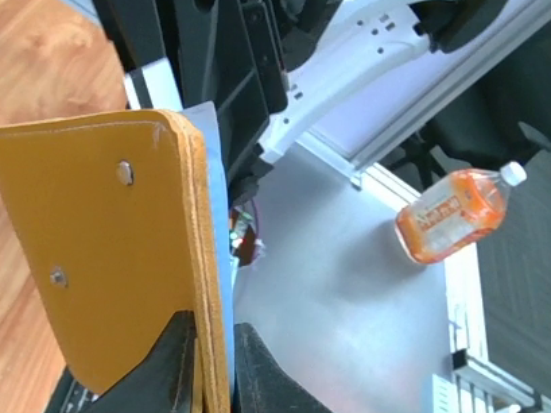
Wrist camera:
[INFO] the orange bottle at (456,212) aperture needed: 0.10 meters
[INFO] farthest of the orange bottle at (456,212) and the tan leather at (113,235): The orange bottle
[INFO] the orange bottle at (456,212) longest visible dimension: 0.20 meters
